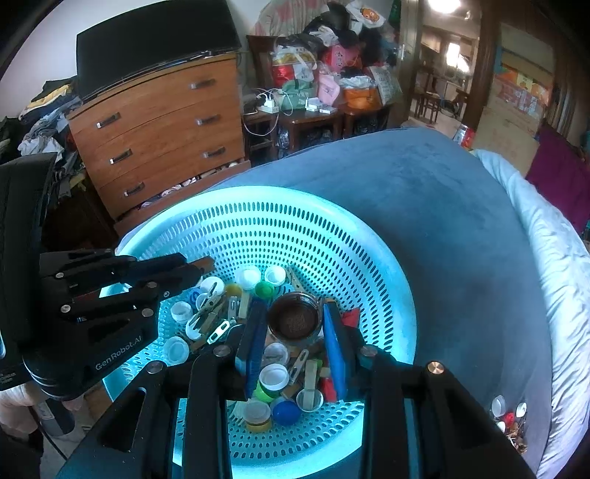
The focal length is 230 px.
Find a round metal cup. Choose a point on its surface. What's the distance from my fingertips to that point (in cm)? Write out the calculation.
Where the fingertips would meet: at (296, 312), depth: about 12.9 cm
Round metal cup: at (294, 321), depth: about 11.6 cm
Forward = object depth - fingertip depth = 11.6 - 12.9 = -1.3 cm
Right of the fingertips: about -0.1 cm
Down from the fingertips: about 0.1 cm
Straight-line distance = sqrt(forward^2 + right^2 + down^2) = sqrt((-1.3)^2 + (-0.1)^2 + 0.1^2) = 1.3 cm
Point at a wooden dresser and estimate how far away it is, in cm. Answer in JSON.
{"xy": [159, 129], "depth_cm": 75.1}
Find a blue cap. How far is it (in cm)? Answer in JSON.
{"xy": [286, 412], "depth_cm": 19.7}
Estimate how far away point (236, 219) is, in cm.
33.2
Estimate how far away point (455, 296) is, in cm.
33.4
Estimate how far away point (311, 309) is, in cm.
11.8
